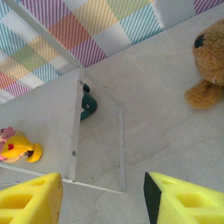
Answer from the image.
Quick one: lateral offset from the jaws to the brown plush animal at (223, 61)?
A) right by 18.4 cm B) left by 18.4 cm
Answer: A
How big a vertical shift, in the tool frame, aims the gripper at the brown plush animal at (223, 61)?
A) up by 2.1 cm B) down by 2.1 cm
Answer: A
what's the forward distance to the brown plush animal at (223, 61) from the fingertips along the approach axis
A) 14.9 cm B) 21.3 cm
Answer: B
